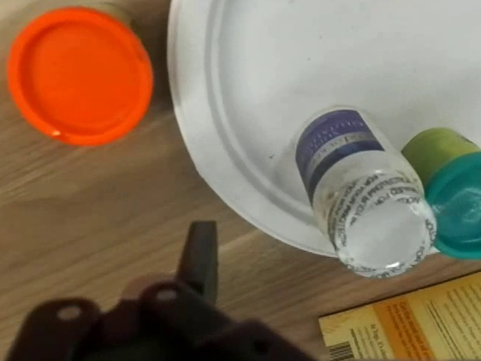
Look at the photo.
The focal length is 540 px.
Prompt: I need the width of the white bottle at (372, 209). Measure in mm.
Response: 43 mm.

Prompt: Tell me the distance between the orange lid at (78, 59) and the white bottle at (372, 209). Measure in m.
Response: 0.121 m.

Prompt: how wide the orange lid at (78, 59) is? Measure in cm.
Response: 5.1 cm.

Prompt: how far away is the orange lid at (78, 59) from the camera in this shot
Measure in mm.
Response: 197 mm.

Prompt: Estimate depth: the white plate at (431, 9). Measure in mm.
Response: 252 mm.

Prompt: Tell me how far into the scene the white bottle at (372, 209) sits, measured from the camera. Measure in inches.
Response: 8.0 in.

